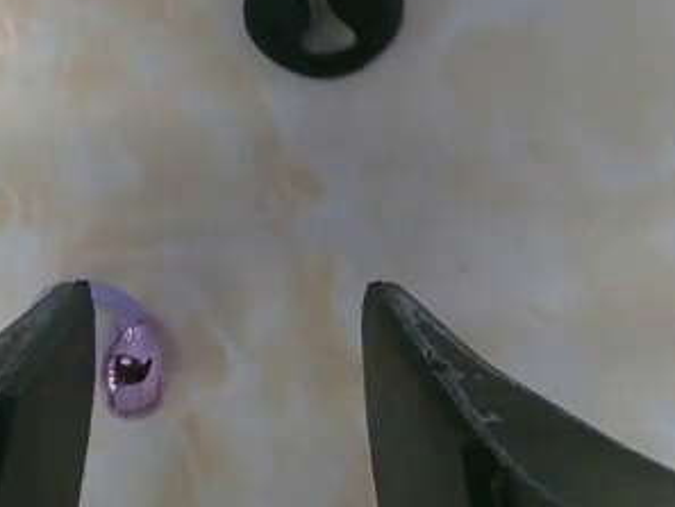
distance from the purple earbud at column 130, row 369 to the spot at pixel column 253, row 219 (centimetres): 3.5
the spot at pixel column 451, row 82 depth value (centimetres): 18.0
the purple earbud at column 130, row 369 depth (centimetres): 17.8
the spot at pixel column 110, row 123 range from camera (centimetres): 16.8
